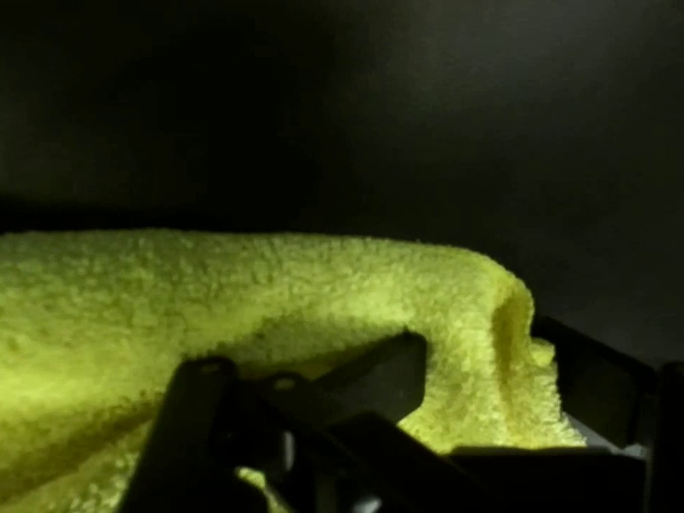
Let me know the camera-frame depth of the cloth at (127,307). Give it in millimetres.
Roughly 112mm.
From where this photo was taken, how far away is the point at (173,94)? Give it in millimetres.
Its depth is about 115mm.
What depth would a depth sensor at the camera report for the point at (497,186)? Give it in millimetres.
Somewhere near 138mm.
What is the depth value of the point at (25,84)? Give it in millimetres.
109mm.
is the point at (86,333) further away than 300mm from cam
no
